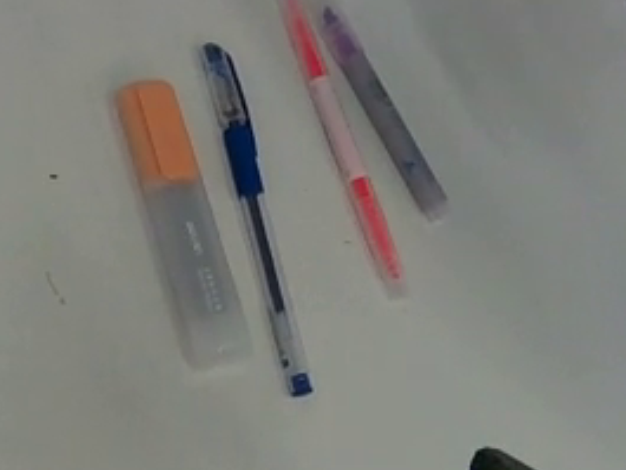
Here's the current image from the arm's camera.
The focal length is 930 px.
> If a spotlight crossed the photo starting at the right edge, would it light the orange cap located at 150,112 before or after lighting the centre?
after
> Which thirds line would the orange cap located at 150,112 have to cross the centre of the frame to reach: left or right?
right
